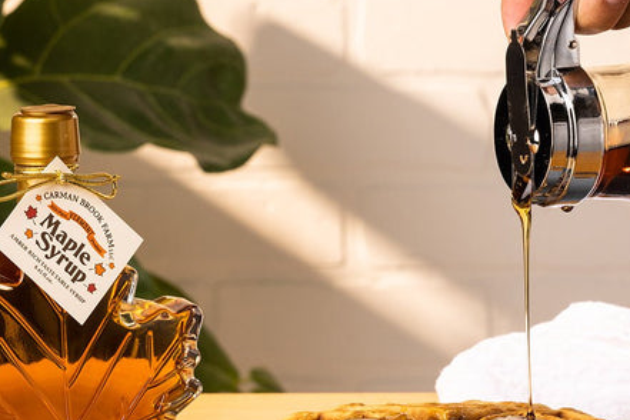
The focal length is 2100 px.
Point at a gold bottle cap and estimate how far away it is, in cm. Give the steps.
Location: (45, 136)
Edges: (10, 143), (79, 129)
Apparent size = sqrt((79 - 10)^2 + (143 - 129)^2) = 70 px
Actual size: about 2.8 cm
Depth = focal length * actual size / apparent size = 2100 * 2.8 / 70 = 84.0 cm
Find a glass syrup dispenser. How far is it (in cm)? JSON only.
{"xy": [603, 119], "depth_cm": 82.1}
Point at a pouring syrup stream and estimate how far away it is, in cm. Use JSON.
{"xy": [526, 263], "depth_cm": 84.2}
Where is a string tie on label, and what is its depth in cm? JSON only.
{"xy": [43, 177], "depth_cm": 83.0}
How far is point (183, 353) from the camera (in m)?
0.869
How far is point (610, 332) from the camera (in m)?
1.128
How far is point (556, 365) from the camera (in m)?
1.056
